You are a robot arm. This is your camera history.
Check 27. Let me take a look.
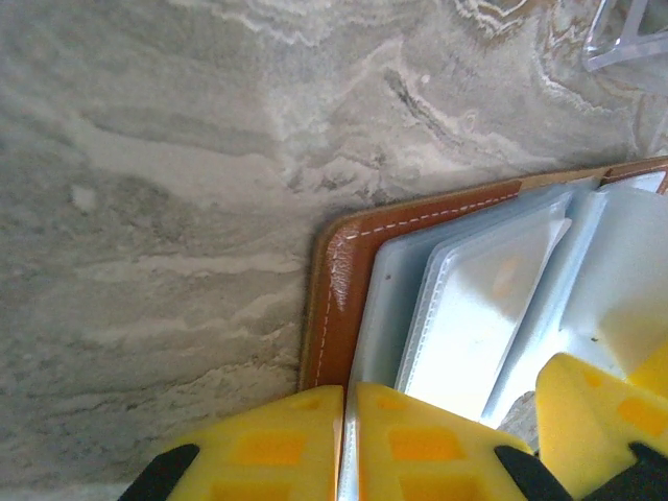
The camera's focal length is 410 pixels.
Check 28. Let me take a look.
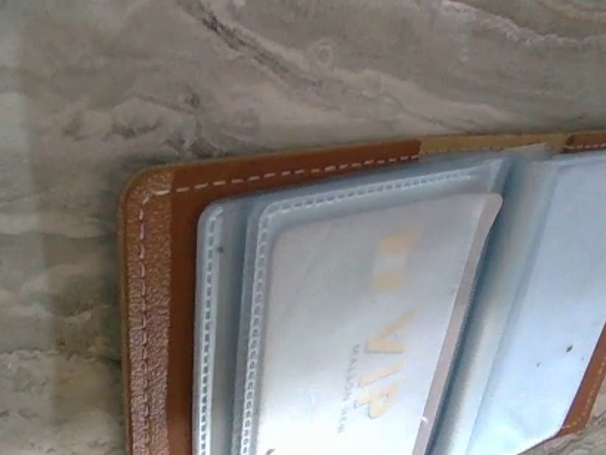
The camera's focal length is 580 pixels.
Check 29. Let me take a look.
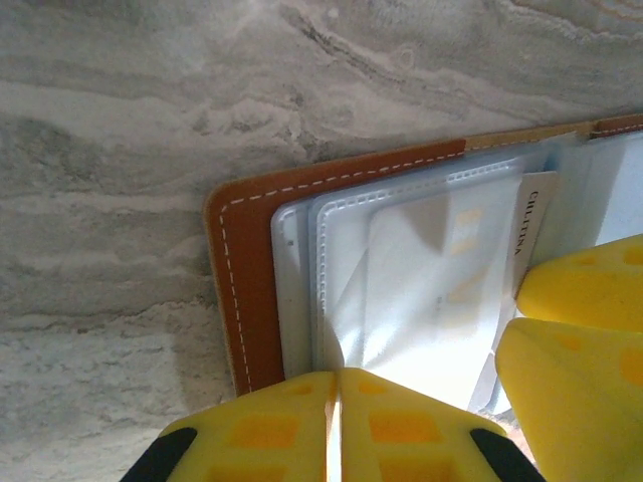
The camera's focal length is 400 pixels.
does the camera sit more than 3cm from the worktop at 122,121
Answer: Yes.
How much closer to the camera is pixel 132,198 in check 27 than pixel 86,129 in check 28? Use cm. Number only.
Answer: 2.9
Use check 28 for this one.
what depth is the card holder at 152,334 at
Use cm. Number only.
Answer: 8.9
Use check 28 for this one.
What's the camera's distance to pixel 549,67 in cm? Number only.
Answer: 12.7
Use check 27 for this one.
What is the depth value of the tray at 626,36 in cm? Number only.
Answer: 8.8
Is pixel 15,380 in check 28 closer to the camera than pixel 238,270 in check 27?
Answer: No.
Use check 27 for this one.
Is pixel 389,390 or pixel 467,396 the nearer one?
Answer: pixel 389,390
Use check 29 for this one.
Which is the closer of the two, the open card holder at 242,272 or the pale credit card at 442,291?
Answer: open card holder
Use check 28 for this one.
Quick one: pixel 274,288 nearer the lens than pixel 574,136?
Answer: Yes.
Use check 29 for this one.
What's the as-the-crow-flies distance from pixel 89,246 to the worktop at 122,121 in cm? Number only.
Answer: 2.1
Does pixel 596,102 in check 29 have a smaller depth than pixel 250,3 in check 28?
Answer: No.
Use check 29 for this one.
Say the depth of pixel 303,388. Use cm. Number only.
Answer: 7.8
